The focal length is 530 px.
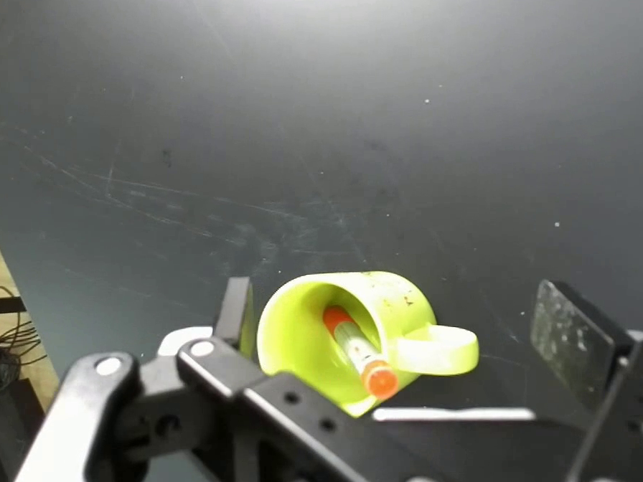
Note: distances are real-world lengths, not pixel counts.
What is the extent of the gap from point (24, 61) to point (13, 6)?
77 mm

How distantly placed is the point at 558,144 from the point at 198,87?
1.018 ft

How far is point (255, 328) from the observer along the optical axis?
0.44 m

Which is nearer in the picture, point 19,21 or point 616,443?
point 616,443

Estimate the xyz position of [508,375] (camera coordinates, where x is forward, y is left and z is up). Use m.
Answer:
(0.348, -0.121, -0.087)

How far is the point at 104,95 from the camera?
546 mm

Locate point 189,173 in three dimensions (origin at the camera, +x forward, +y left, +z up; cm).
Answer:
(48.5, 12.4, 6.3)

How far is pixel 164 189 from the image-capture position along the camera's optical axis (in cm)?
50.0

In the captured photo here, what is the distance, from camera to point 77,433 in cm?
8.6

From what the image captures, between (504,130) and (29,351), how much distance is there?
191.1 cm

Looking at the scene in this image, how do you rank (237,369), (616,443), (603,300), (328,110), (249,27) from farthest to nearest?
1. (249,27)
2. (328,110)
3. (603,300)
4. (237,369)
5. (616,443)

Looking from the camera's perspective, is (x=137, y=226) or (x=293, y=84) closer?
(x=293, y=84)

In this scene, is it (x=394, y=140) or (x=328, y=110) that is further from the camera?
(x=328, y=110)

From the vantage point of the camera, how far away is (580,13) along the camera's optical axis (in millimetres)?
332

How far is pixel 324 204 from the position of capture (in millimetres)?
415

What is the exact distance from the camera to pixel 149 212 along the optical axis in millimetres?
509

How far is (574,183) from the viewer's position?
0.33 metres

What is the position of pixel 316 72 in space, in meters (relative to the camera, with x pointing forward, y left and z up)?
(0.421, 0.004, 0.135)

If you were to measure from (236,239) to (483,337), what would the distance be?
218 millimetres

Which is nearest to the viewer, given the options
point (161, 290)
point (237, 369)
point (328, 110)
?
point (237, 369)

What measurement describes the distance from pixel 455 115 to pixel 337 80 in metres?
0.10

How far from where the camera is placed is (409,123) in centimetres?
38.3

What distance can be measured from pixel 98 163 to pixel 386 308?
0.39 metres
